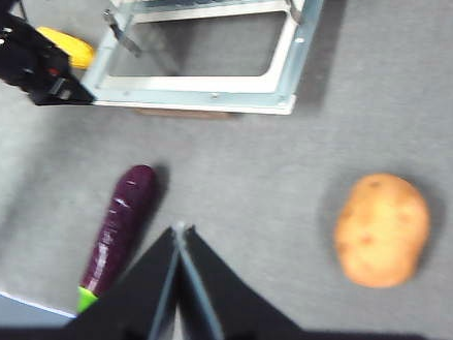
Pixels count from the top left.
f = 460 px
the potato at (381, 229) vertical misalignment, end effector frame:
113 millimeters down
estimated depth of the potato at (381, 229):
352 millimeters
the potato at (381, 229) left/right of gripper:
Right
